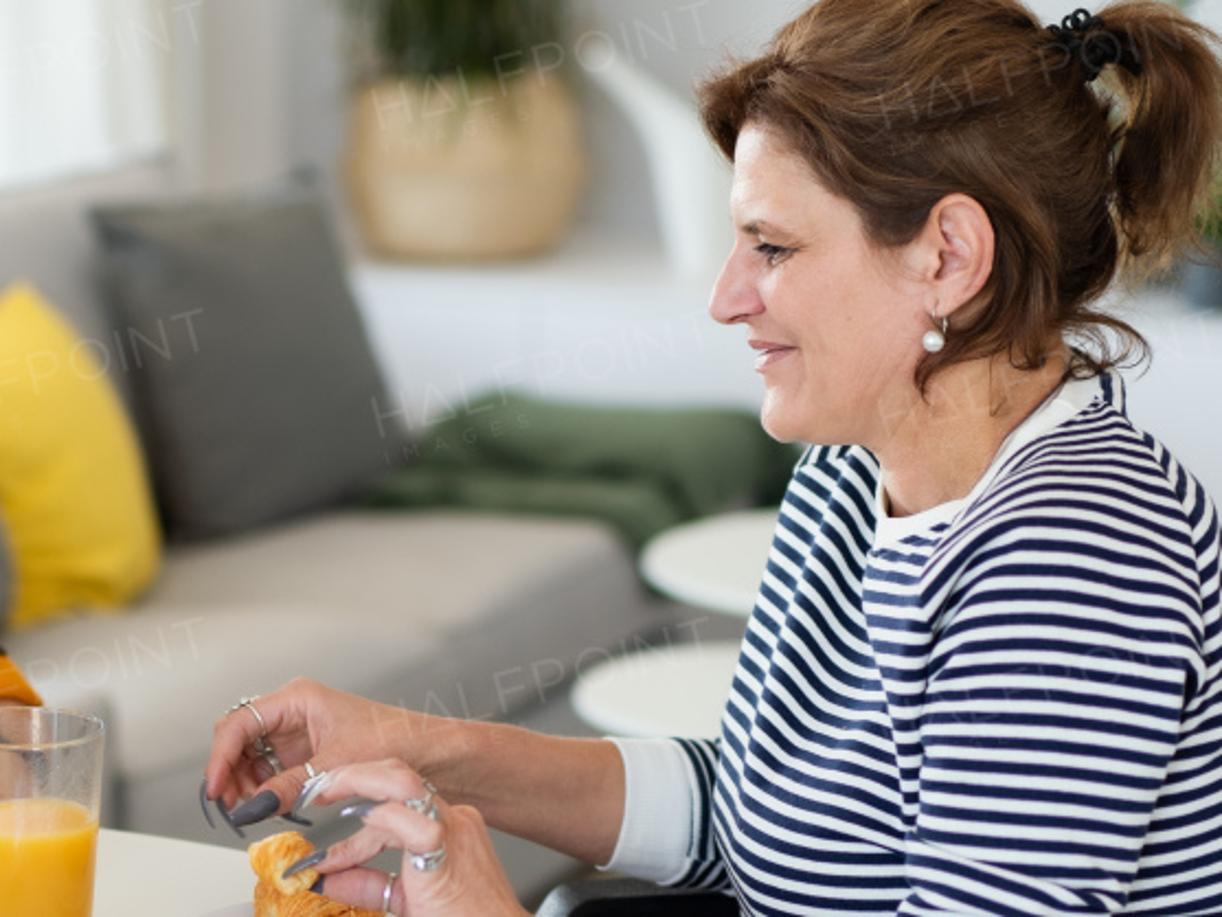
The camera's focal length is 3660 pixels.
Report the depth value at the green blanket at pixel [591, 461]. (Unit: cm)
387.7
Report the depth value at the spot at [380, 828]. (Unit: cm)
180.3
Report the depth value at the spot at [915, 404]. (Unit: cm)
193.9
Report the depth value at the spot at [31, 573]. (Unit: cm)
322.1
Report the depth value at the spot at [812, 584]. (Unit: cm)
199.5
